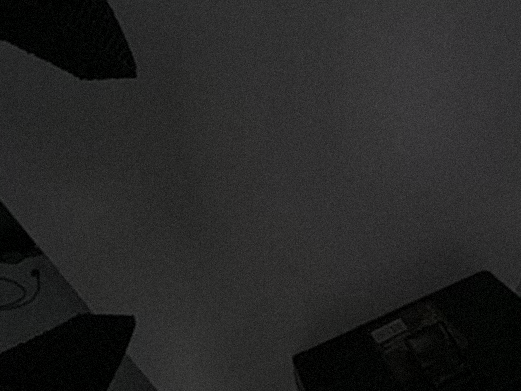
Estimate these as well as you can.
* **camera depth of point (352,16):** 26.6 centimeters.
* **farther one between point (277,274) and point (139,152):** Point (277,274).
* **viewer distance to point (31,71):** 22.3 centimeters.
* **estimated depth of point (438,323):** 49.6 centimeters.
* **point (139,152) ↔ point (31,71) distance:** 7.8 centimeters.
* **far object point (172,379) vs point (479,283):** Point (479,283).
